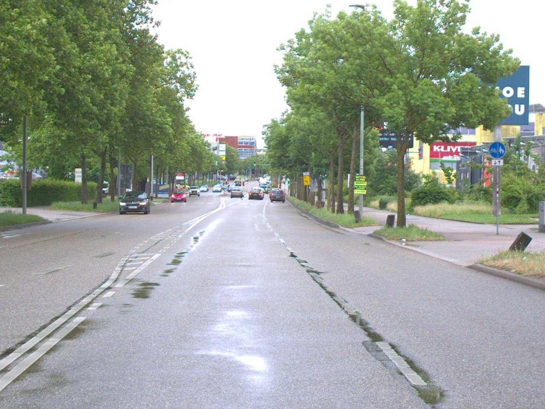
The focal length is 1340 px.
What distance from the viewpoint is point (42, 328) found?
48.2ft

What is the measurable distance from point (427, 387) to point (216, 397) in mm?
1778

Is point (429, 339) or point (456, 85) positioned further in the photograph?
point (456, 85)

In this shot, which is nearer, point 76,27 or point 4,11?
point 4,11

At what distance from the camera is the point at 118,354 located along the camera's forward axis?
40.5 ft

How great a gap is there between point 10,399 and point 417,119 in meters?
33.8

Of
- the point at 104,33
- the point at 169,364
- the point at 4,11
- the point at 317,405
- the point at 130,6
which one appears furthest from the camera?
the point at 130,6

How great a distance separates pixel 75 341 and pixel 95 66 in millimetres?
38097

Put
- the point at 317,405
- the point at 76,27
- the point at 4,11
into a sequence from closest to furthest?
the point at 317,405, the point at 4,11, the point at 76,27

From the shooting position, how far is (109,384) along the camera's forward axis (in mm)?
10498

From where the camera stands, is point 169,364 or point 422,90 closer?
point 169,364

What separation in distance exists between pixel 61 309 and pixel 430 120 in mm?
29534

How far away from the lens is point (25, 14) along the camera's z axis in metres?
42.6

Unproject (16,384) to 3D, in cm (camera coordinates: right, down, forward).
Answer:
(-202, 141, 1055)

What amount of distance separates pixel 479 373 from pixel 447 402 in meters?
1.45

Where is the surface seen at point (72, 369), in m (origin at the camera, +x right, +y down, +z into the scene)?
(-1.72, 1.40, 11.48)

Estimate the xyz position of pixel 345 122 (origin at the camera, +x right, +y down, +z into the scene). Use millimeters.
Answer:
(4060, -4487, 74125)

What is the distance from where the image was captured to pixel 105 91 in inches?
2013

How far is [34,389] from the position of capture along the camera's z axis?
1034 centimetres

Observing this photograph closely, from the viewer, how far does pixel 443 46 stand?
45.0 metres

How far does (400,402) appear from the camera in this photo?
965 cm

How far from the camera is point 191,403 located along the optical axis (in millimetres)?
9554

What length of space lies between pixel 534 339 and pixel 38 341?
16.5 ft
